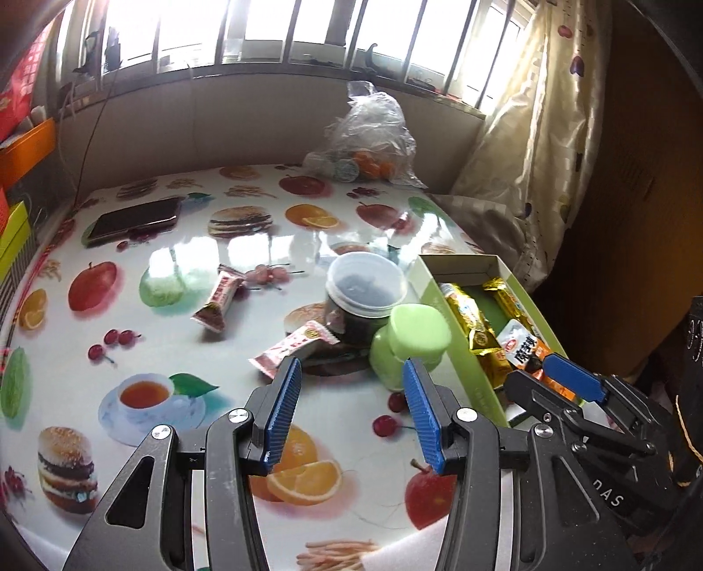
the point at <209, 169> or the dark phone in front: the dark phone
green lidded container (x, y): <410, 347>
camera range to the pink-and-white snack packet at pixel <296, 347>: 8.5 inches
